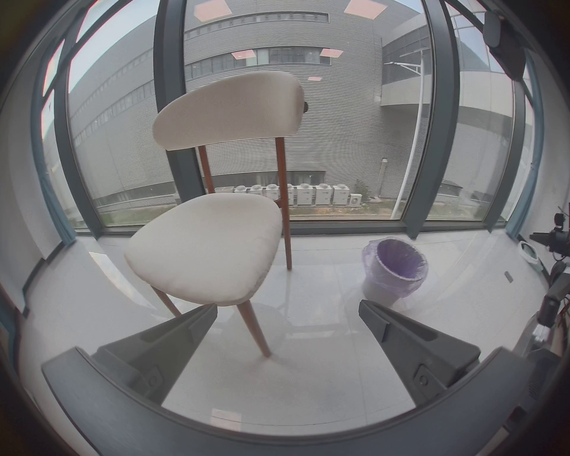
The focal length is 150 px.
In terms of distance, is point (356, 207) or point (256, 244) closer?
point (256, 244)

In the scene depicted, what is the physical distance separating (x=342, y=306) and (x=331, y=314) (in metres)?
0.062

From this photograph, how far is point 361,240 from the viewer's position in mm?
913

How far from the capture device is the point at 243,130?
330 millimetres

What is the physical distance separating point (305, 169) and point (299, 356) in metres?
0.864

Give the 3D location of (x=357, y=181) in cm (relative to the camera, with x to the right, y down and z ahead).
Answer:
(42.8, -28.7, 84.7)

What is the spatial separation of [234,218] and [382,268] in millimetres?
500

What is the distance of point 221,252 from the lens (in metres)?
0.256

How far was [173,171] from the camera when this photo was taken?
0.641 metres

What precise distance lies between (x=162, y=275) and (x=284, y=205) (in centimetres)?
40.6

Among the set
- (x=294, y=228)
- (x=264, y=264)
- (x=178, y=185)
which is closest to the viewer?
(x=264, y=264)

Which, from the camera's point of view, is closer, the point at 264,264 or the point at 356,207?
the point at 264,264

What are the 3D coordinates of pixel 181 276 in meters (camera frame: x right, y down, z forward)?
(-0.166, 0.075, 0.213)

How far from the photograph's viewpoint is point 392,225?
948 mm

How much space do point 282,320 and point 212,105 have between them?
0.728 metres

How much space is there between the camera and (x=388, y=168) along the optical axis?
0.788m

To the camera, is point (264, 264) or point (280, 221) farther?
point (280, 221)

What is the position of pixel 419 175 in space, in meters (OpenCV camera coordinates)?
(0.873, -0.348, 0.771)

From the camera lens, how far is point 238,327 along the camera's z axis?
1.764ft

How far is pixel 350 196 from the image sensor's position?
0.907m

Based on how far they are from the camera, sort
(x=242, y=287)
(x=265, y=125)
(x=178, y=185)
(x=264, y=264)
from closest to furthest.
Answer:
(x=242, y=287) < (x=264, y=264) < (x=265, y=125) < (x=178, y=185)

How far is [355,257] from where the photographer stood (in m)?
0.807

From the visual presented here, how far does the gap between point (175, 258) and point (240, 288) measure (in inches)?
5.66
